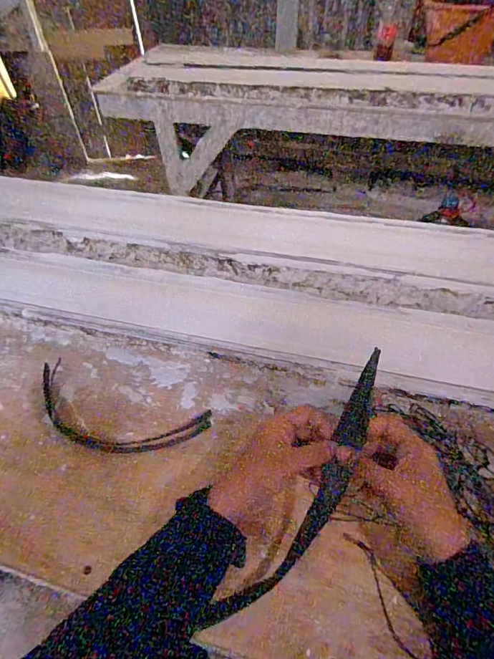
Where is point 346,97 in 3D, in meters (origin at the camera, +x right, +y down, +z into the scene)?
(0.309, -0.720, 1.284)

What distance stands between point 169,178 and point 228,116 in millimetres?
343

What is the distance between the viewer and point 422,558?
39.1 cm

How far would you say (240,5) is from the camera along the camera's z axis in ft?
6.706

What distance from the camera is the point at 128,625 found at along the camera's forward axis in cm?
34.7

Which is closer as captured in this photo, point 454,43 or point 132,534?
point 132,534

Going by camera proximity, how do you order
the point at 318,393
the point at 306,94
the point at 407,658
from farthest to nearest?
1. the point at 306,94
2. the point at 318,393
3. the point at 407,658

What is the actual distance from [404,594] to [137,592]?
238 mm

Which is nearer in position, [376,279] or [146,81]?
[376,279]

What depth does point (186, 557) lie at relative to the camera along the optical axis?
0.377 meters

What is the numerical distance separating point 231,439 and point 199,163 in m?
1.309

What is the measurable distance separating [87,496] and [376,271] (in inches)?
18.66

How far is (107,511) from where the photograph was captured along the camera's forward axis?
1.428 feet

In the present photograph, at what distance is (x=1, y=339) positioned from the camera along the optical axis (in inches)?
23.98

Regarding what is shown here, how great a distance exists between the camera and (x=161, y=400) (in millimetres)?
528

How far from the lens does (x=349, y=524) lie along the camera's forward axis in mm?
405

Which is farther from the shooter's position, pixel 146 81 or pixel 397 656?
pixel 146 81

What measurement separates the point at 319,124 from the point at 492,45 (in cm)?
68.1

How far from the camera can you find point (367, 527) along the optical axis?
405 mm

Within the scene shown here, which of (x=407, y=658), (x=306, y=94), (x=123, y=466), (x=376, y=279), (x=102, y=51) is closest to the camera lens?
(x=407, y=658)

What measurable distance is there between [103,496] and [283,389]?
0.789 feet

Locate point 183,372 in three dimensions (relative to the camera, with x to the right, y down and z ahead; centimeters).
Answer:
(-8.5, 5.7, 55.7)

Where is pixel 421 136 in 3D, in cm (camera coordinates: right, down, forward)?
(54.0, -59.8, 128.4)
